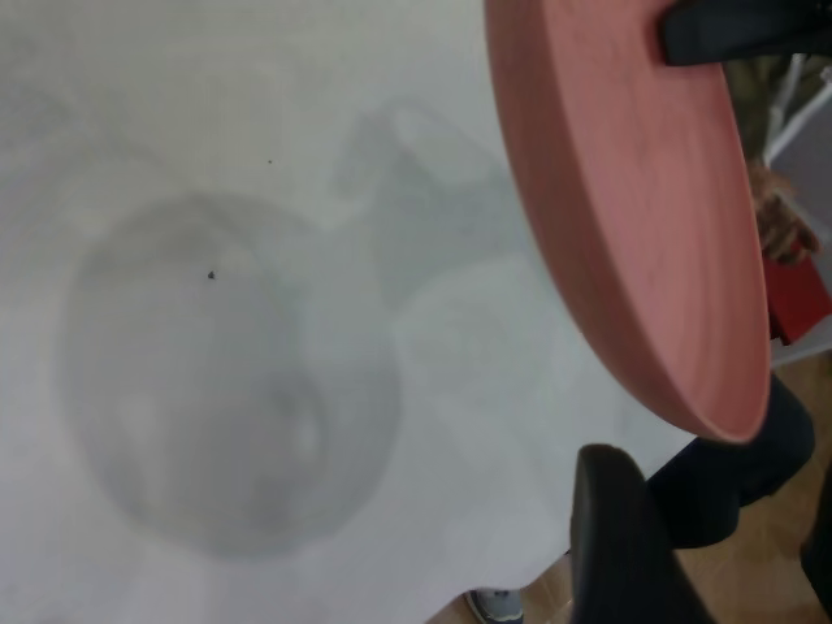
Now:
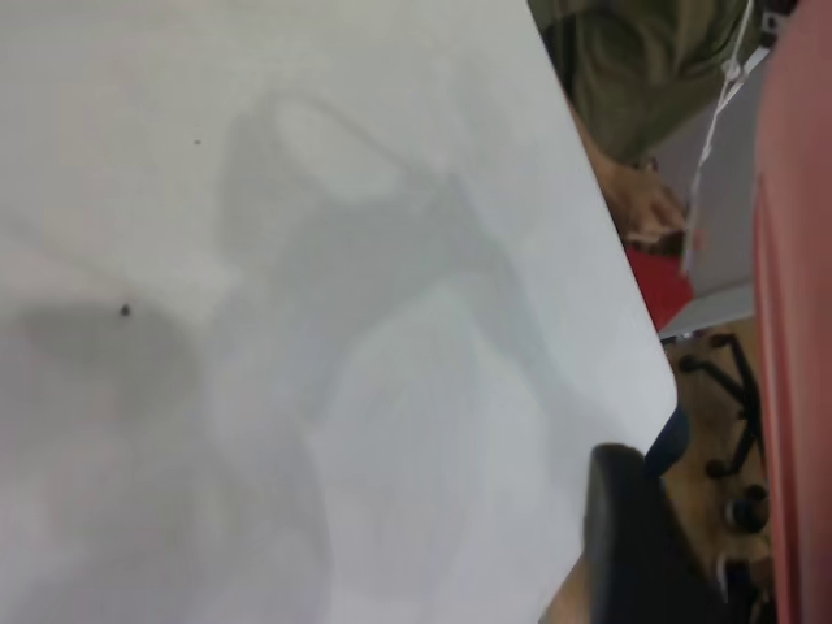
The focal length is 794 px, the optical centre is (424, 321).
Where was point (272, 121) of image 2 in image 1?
[329, 151]
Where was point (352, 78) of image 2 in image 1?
[401, 116]
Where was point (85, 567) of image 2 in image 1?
[175, 447]
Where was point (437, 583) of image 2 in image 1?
[462, 505]
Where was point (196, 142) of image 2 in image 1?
[267, 168]
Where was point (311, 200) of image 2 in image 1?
[359, 208]
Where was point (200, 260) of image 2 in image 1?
[267, 250]
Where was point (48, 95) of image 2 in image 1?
[161, 139]
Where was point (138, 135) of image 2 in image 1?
[223, 164]
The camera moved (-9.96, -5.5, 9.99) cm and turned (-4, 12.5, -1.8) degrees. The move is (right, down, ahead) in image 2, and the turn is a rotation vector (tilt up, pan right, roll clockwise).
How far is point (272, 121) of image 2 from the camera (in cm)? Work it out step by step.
Match in image 1: (329, 151)
Lens distortion: small
Corrected for the turn = (329, 151) rotated by (4, -12.5, 1.8) degrees = (149, 75)
Disparity in x = 149 - 272 = -123 px
Pixels from centre = 149 - 424 = -275 px
Depth = (focal length × move right - pixels from centre × move ahead) / disparity = (794 × (-9.96) - (-275) × 9.99) / (-123) = (-7908.24 - (-2747.25)) / (-123) = -5160.99 / (-123) = 42.0 cm
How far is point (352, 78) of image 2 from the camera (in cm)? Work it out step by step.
Match in image 1: (401, 116)
Lens distortion: small
Corrected for the turn = (401, 116) rotated by (4, -12.5, 1.8) degrees = (229, 45)
Disparity in x = 229 - 352 = -123 px
Pixels from centre = 229 - 424 = -195 px
Depth = (focal length × move right - pixels from centre × move ahead) / disparity = (794 × (-9.96) - (-195) × 9.99) / (-123) = (-7908.24 - (-1948.05)) / (-123) = -5960.19 / (-123) = 48.5 cm
